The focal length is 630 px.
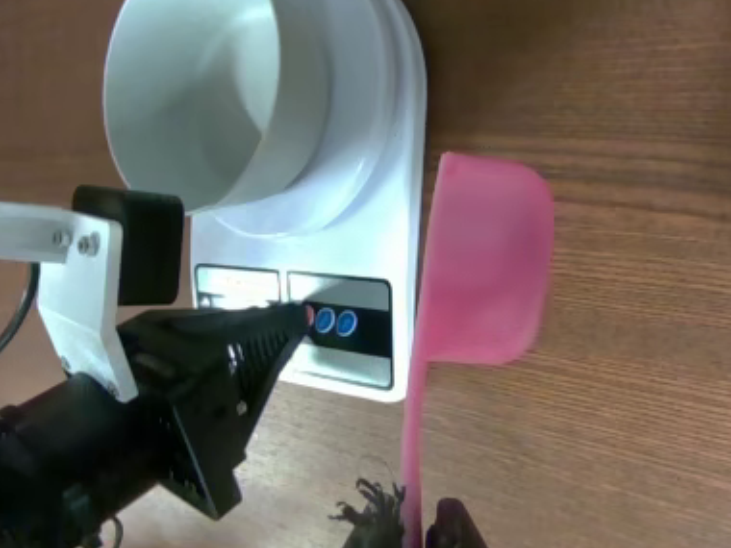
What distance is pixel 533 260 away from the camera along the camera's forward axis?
0.115 metres

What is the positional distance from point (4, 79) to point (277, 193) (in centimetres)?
38.6

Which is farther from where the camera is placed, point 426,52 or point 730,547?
point 426,52

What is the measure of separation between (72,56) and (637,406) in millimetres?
474

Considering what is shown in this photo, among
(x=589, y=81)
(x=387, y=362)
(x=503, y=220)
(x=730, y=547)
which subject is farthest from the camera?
(x=387, y=362)

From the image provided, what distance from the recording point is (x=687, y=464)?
9.40 inches

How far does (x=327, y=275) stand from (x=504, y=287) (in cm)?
21.3

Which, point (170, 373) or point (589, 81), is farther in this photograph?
point (589, 81)

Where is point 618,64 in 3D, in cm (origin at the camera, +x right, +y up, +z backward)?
(10.7, 8.9, -25.8)

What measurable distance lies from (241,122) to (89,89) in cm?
21.8

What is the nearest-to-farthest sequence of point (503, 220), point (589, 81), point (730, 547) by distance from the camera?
point (503, 220) < point (730, 547) < point (589, 81)

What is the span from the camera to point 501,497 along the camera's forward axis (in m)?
0.289

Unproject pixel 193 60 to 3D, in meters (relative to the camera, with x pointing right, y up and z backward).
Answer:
(-0.088, 0.111, -0.338)

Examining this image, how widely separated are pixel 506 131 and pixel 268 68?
12.5 cm

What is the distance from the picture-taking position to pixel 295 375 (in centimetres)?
34.8

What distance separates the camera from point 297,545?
0.367 meters

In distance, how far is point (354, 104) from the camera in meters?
0.294

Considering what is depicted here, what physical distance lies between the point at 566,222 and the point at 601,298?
0.037 metres

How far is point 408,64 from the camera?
294 mm

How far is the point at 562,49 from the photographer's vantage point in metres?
0.272

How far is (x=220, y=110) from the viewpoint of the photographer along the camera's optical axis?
0.340 meters

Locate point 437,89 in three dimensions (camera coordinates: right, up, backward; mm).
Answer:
(36, 91, -310)

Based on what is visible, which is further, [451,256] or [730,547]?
[730,547]
